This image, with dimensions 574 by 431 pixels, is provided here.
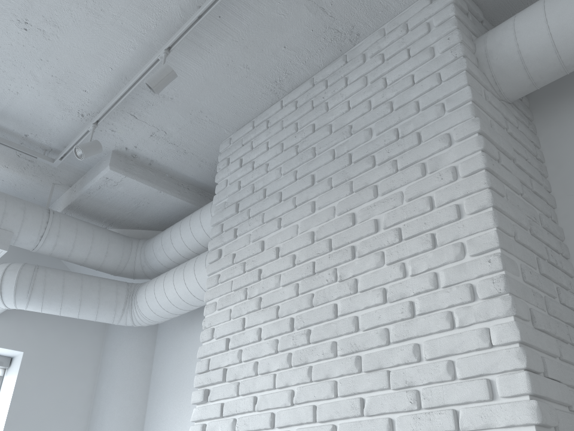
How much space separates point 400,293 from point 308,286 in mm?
491

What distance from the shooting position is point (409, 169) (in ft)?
6.79

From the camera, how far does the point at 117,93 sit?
9.82 ft

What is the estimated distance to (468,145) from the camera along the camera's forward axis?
1903 millimetres

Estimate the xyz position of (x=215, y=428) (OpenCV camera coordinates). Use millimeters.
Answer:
(-323, 964, 2401)

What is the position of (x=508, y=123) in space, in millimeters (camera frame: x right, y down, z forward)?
(896, -371, 2146)

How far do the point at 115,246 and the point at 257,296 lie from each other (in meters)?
1.72

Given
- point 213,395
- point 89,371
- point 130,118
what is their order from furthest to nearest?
point 89,371 > point 130,118 > point 213,395

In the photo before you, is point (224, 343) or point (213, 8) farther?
point (224, 343)

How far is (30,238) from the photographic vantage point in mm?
3503

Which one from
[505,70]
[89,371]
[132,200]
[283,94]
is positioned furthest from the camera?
[89,371]

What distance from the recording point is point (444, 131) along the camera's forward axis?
79.6 inches

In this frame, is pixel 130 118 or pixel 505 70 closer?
pixel 505 70

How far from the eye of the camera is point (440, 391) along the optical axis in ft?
5.41

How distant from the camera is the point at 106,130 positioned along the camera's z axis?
3.29 meters

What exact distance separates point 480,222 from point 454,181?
0.70 feet

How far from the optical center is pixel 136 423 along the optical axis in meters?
3.96

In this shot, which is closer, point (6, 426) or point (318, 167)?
point (318, 167)

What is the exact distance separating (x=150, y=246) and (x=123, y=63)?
1485mm

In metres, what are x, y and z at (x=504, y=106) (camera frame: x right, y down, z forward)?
(0.90, -0.45, 2.19)

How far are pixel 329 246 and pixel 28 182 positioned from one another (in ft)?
8.58

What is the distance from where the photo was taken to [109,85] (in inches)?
116

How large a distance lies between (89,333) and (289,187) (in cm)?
253
